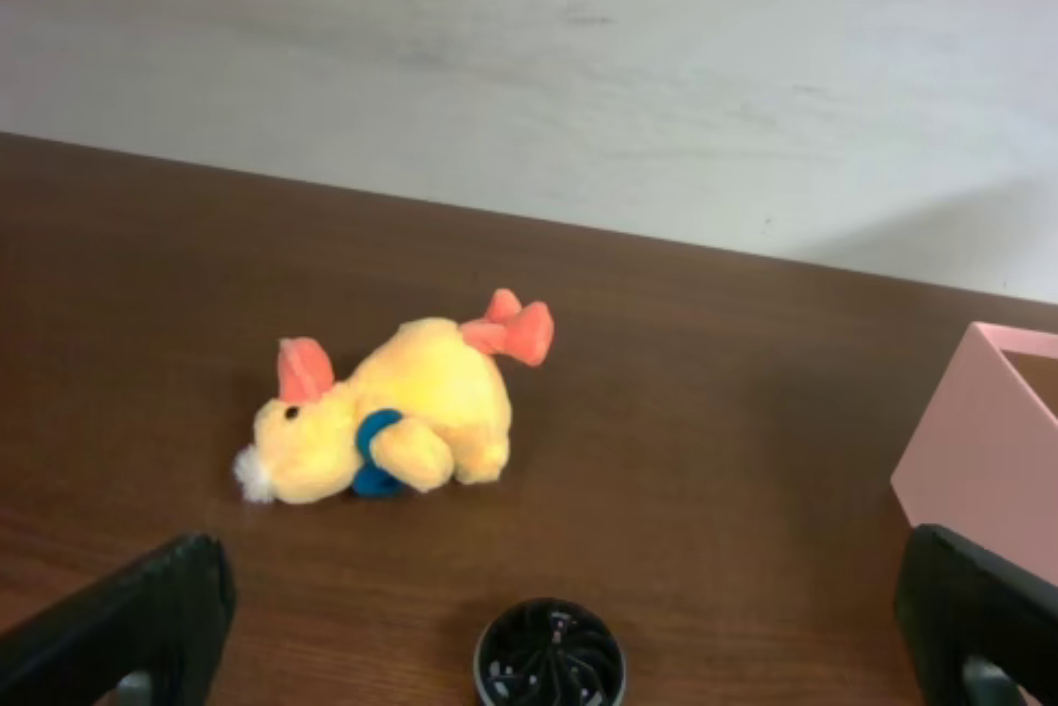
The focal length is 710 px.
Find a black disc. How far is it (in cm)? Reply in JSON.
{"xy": [550, 661], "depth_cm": 23.6}
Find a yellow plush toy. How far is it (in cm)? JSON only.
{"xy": [376, 433], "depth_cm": 30.1}
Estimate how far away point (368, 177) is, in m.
0.610
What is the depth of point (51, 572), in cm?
26.5
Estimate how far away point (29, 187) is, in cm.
53.0
